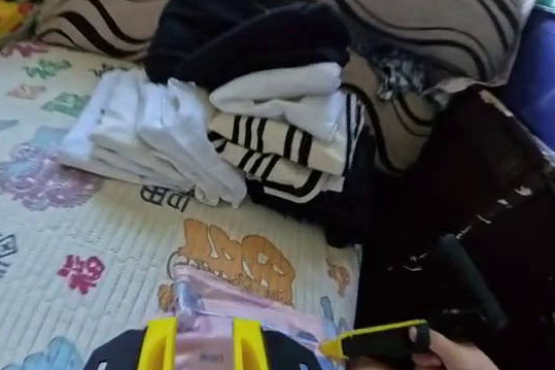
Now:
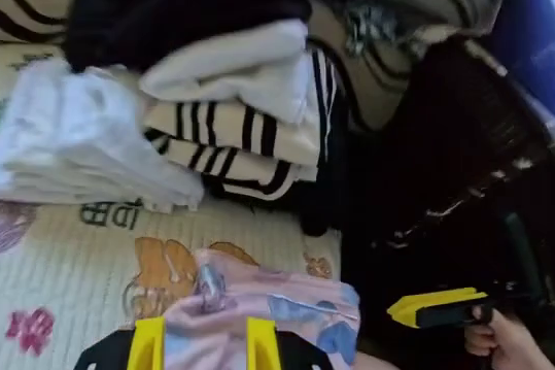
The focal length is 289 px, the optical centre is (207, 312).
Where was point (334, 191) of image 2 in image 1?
[356, 205]
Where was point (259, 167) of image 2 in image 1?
[295, 173]
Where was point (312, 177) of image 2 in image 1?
[338, 188]
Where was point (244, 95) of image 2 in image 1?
[288, 115]
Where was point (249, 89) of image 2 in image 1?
[293, 110]
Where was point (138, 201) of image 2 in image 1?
[191, 191]
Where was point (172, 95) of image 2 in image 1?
[232, 108]
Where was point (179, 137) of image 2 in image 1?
[234, 141]
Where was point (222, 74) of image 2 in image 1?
[273, 98]
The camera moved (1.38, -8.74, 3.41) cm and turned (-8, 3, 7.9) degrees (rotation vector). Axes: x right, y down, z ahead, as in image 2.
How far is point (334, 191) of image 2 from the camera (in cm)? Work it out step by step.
Match in image 1: (356, 205)
Lens distortion: too large to triangulate
Estimated depth ≈ 36.4 cm
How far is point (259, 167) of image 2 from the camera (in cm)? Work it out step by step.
Match in image 1: (295, 173)
Lens distortion: too large to triangulate
Estimated depth ≈ 29.4 cm
